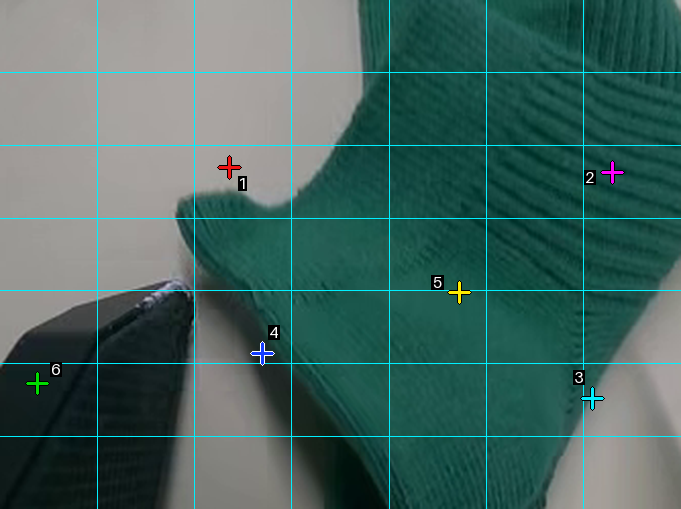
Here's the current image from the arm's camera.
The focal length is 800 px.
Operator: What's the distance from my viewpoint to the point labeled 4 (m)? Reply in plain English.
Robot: The z-distance from the camera to the point labeled 4 is 0.110 meters.
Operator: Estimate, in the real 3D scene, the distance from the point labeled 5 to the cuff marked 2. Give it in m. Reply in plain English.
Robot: The distance separating the point labeled 5 and the cuff marked 2 is roughly 0.031 meters.
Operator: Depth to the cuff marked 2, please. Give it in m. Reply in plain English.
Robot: From where the picture was taken, the cuff marked 2 is about 0.117 meters away.
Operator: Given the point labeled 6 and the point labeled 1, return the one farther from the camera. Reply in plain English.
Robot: Out of the point labeled 6 and the point labeled 1, the one further from the camera is the point labeled 1.
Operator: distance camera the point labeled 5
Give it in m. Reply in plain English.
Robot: From the viewpoint of this photo, the point labeled 5 is 0.111 meters away.
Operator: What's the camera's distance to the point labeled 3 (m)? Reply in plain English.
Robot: The depth at the point labeled 3 is 0.125 meters.
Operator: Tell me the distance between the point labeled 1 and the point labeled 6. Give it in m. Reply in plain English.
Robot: The point labeled 1 and the point labeled 6 are 0.060 meters apart.
